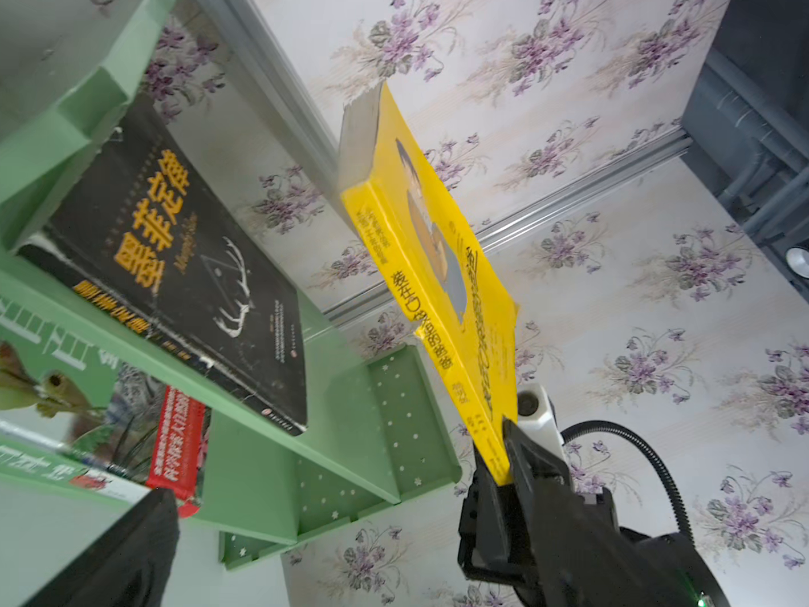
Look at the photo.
What is the depth value of the book at (139, 238)? In metres, please.
Somewhere near 0.212 m.
Can you confirm the book at (139, 238) lies to the right of the end effector? (Y/N)
N
Looking at the wrist camera feed, what's the up/down separation between the book at (139, 238) and the gripper's pointing line? In metres, please.
A correction of 0.014 m up.
